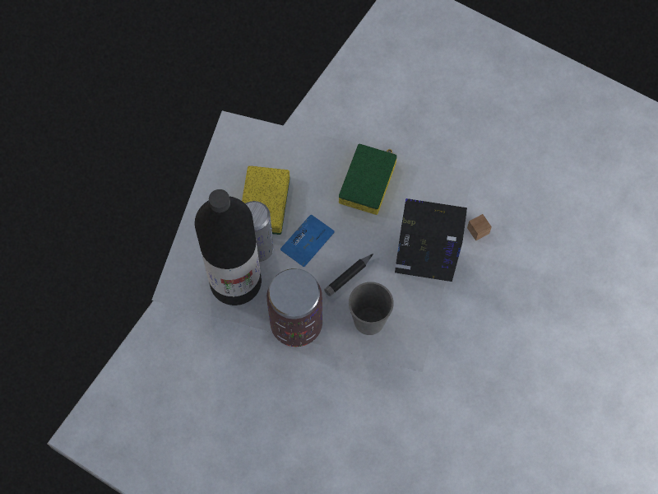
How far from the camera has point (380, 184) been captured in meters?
1.92

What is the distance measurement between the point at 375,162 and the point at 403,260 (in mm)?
206

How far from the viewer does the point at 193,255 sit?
1.90 meters

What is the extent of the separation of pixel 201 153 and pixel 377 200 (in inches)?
35.94

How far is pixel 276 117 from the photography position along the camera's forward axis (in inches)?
108.51

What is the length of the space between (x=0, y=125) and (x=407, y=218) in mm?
1398

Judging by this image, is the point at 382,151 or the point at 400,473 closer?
the point at 400,473

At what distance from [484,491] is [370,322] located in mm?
318

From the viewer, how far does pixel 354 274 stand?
1.87 m

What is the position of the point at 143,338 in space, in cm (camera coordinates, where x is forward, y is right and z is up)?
(183.3, -30.7, -15.2)

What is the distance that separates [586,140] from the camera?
1988 millimetres

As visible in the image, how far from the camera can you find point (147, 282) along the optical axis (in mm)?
2573

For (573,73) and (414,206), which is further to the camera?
(573,73)

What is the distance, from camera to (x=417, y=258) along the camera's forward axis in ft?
5.95

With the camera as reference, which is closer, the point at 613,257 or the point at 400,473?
the point at 400,473

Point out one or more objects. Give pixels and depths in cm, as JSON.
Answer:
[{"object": "bottle", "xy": [229, 248], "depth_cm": 164.6}, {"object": "sponge", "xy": [268, 192], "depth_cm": 191.2}]

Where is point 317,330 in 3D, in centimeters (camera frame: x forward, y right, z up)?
(180.5, -1.8, -13.6)

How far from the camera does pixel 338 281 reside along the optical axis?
1.86 m
